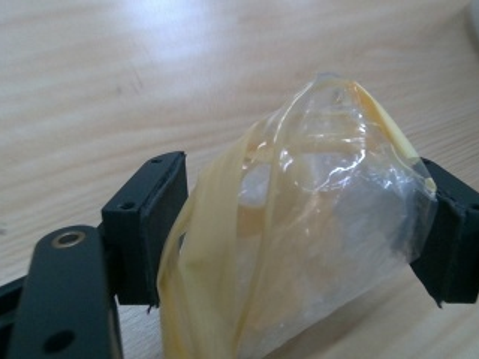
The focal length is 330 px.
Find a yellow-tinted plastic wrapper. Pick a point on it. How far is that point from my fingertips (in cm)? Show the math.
Where the fingertips would meet: at (295, 198), depth ≈ 11.2 cm
Yellow-tinted plastic wrapper: at (303, 223), depth ≈ 7.7 cm
Ahead = object depth - fingertip depth = 7.7 - 11.2 = -3.5 cm
Right of the fingertips ≈ -0.2 cm
Down from the fingertips ≈ 0.4 cm
Distance = √(ahead² + right² + down²) = √((-3.5)² + (-0.2)² + 0.4²) = 3.5 cm
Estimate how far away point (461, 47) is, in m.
0.201
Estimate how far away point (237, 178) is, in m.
0.081
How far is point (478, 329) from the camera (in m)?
0.117
